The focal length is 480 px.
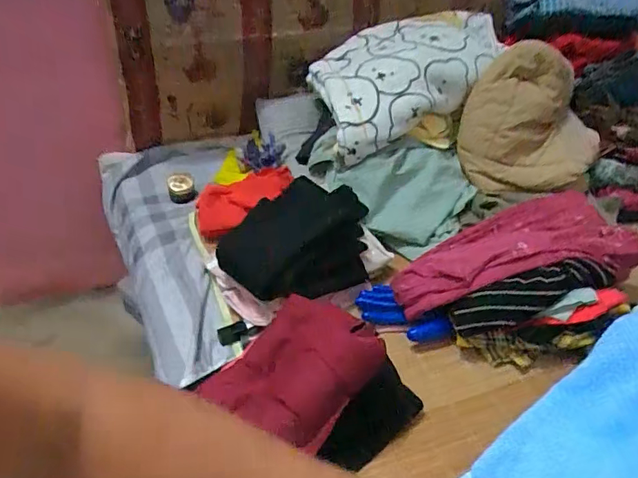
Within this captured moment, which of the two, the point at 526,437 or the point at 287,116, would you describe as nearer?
the point at 526,437

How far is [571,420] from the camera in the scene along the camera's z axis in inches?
23.43

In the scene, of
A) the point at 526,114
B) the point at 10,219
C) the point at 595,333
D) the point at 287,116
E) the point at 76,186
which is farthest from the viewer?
the point at 10,219

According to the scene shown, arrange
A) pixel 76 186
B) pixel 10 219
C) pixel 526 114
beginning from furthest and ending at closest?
pixel 10 219, pixel 76 186, pixel 526 114

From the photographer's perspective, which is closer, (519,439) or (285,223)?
(519,439)

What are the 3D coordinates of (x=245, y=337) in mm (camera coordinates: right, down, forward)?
(-108, 144, 693)

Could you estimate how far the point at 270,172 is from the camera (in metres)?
0.926

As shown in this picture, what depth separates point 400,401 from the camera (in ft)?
2.053

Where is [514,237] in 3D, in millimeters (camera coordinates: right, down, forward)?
(282, -1, 701)

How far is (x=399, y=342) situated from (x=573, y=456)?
0.250 m

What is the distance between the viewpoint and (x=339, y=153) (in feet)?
2.881

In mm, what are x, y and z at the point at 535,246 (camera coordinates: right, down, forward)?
(313, 10, 702)

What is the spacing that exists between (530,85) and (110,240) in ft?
3.800

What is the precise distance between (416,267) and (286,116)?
480mm

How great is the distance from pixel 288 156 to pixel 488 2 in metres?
0.607

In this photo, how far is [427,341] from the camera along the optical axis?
706 millimetres

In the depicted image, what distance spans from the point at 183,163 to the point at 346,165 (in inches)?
16.18

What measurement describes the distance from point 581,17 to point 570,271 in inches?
26.82

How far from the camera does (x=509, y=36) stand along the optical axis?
113.8 cm

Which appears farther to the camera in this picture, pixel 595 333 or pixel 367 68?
pixel 367 68

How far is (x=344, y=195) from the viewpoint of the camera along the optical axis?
860 mm

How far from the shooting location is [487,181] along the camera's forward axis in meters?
0.931

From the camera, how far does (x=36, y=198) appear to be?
1429 millimetres
